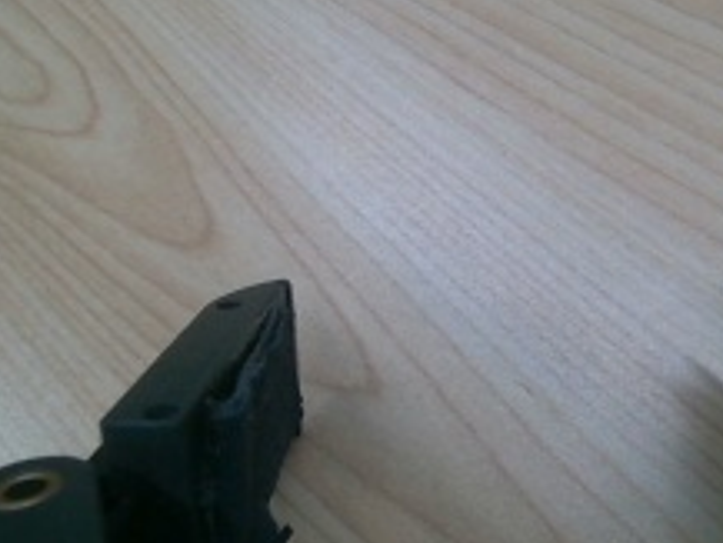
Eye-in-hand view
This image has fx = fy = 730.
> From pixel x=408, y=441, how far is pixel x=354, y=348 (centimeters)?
Roughly 1.7 centimeters in a straight line.
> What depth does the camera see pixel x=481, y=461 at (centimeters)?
I'd say 10.2 centimeters.
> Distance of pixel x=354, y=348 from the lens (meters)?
About 0.114 meters from the camera.
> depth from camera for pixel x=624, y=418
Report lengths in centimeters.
The camera is 10.3 centimeters from pixel x=624, y=418.
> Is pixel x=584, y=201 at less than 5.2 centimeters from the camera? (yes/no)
No
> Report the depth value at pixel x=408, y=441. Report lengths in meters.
I'd say 0.105 meters.
